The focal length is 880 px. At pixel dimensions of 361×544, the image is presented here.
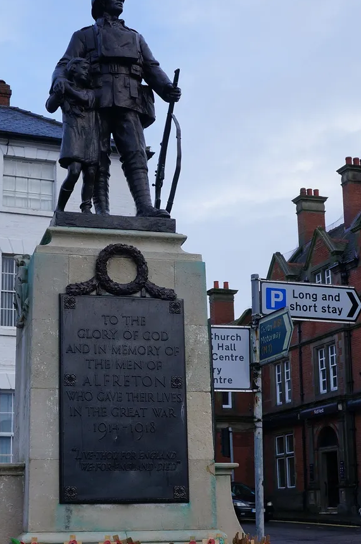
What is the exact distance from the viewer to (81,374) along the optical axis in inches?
227

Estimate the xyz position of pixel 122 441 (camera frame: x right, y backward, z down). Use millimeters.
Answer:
(-382, -5758, 1120)

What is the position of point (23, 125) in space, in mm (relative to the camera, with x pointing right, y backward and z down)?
(-4520, -25582, -4193)

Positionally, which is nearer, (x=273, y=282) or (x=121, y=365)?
(x=121, y=365)

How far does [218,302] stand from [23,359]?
45503 millimetres

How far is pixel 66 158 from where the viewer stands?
6784 mm

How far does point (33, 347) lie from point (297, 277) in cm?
4007

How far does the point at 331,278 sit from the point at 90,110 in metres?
35.5

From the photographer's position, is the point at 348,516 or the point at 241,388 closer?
the point at 241,388

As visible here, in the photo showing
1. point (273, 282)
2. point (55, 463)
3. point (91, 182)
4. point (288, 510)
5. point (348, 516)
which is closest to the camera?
point (55, 463)

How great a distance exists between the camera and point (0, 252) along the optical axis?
23752 mm

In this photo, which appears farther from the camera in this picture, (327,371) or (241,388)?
(327,371)

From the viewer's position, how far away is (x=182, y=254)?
6.37 metres

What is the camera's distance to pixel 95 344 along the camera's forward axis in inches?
231

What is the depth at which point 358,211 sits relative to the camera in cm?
4399

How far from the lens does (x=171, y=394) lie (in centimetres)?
592

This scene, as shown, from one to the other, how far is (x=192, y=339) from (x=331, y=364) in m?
36.1

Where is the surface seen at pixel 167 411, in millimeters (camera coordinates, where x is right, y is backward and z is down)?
(-86, -5879, 934)

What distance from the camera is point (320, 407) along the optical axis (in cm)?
4072

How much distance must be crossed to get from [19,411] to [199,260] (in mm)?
1717

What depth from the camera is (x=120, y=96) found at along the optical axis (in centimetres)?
691

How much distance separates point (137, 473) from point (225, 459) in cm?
4448

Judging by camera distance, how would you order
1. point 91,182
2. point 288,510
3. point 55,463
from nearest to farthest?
point 55,463 → point 91,182 → point 288,510
